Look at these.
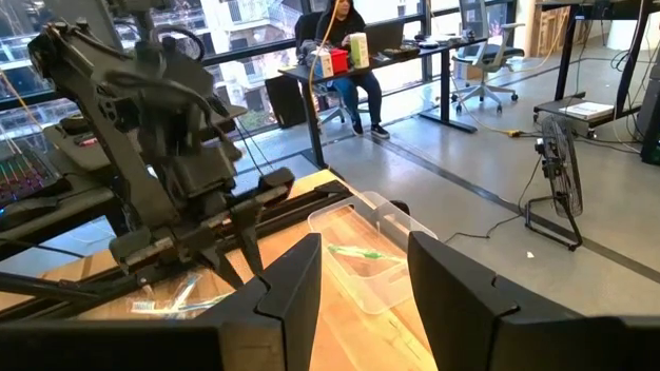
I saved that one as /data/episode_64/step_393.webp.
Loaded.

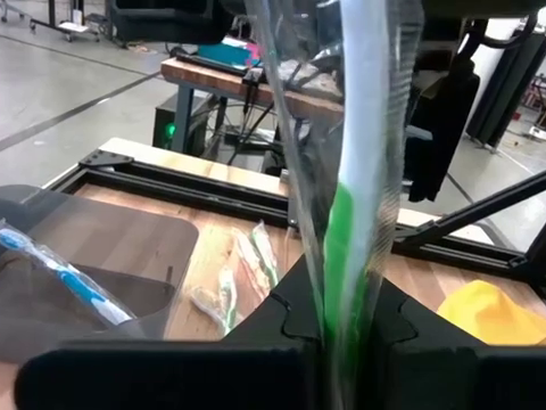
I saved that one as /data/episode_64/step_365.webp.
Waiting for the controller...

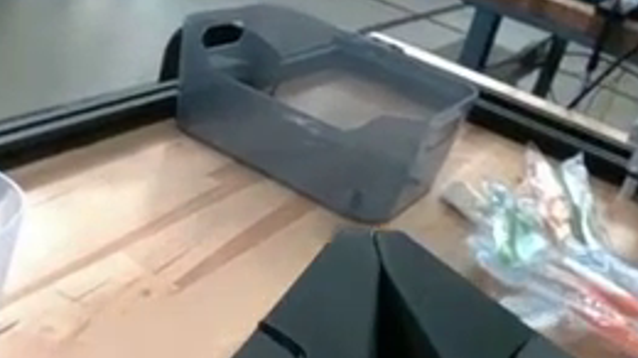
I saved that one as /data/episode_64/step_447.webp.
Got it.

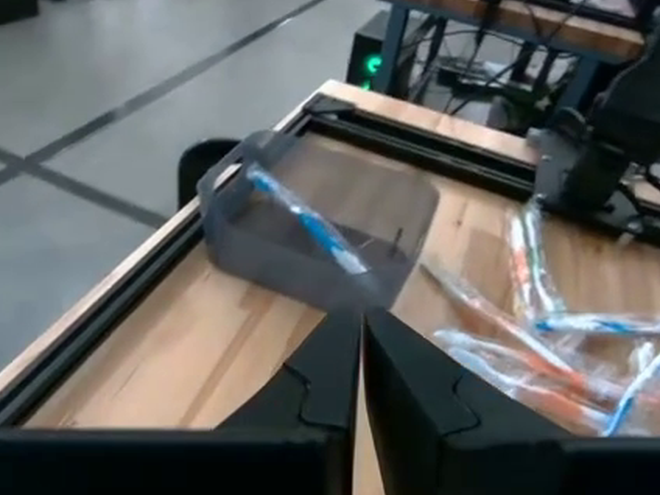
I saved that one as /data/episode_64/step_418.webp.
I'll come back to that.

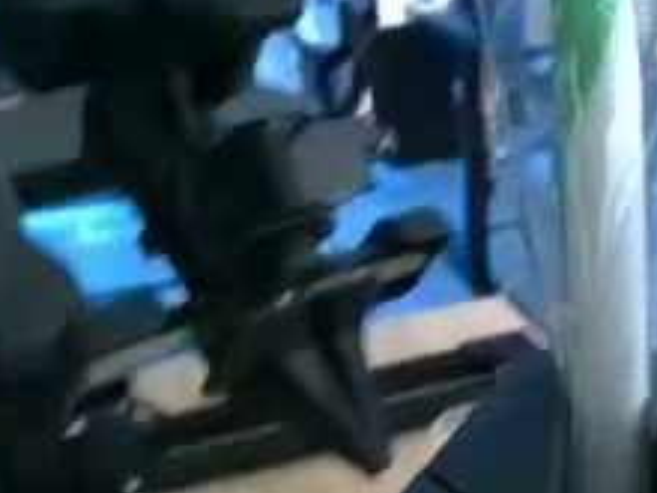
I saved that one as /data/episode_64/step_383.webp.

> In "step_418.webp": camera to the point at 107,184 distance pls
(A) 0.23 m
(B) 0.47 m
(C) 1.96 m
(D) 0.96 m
C
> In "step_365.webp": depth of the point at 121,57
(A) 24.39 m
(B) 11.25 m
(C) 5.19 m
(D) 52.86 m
C
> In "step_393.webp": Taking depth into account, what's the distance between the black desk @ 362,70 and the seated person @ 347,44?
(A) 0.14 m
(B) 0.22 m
B
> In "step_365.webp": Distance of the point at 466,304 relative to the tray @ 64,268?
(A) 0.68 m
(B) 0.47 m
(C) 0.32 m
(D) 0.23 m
B
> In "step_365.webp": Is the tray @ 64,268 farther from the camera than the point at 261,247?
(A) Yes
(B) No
B
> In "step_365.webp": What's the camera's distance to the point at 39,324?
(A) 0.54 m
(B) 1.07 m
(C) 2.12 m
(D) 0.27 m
D
